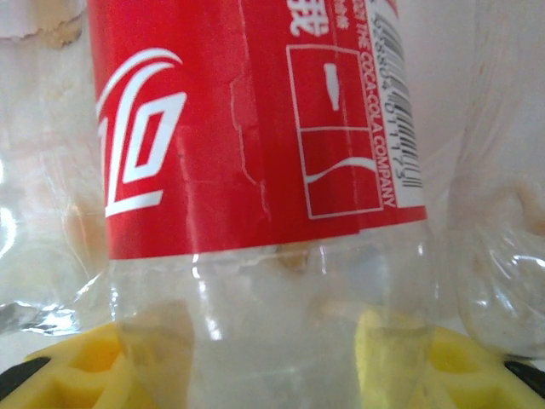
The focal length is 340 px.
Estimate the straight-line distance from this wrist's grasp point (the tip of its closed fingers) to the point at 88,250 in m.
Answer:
0.070

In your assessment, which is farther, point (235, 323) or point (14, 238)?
point (14, 238)

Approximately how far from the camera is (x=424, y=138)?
3.72 inches

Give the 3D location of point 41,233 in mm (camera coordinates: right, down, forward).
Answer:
(-83, 11, 120)

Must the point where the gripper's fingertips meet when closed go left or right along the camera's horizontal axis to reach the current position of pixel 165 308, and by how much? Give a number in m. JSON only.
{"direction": "left", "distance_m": 0.024}

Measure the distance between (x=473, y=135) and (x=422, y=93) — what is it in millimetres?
18

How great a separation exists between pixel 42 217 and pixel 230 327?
0.303ft

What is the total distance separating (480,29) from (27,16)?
156 mm

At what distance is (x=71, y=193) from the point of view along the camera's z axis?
0.118 meters

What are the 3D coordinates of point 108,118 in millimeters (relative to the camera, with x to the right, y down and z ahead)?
(-34, -18, 71)

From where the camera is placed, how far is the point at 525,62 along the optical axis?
3.55 inches

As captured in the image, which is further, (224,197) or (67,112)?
(67,112)

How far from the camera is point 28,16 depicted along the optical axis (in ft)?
0.412

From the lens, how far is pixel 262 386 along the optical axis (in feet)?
0.226

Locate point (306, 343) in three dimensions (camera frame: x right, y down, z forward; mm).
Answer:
(7, 29, 71)

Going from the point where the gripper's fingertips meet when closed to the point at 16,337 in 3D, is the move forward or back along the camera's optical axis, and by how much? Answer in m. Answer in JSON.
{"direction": "forward", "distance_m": 0.027}

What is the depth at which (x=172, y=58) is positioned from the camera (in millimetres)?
67

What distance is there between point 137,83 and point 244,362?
0.202 ft

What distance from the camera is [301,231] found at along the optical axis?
67mm

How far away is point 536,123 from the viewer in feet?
0.292

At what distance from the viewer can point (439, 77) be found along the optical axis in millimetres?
95

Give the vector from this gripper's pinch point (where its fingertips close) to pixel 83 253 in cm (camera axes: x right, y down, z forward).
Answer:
(-6.7, -1.7, 2.2)

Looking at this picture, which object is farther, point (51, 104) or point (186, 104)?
point (51, 104)

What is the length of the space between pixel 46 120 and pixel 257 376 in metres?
0.117

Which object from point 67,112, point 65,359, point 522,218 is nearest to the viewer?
point 65,359

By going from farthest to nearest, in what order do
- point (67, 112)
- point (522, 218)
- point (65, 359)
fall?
1. point (67, 112)
2. point (522, 218)
3. point (65, 359)

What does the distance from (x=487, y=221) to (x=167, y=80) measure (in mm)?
88
